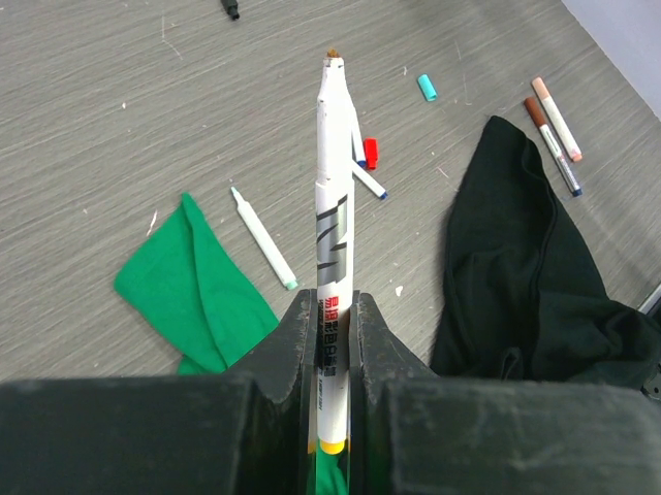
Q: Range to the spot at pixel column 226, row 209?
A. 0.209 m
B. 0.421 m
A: B. 0.421 m
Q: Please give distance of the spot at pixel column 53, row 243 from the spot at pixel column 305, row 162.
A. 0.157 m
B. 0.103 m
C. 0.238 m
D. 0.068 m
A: C. 0.238 m
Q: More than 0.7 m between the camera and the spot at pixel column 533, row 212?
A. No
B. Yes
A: A. No
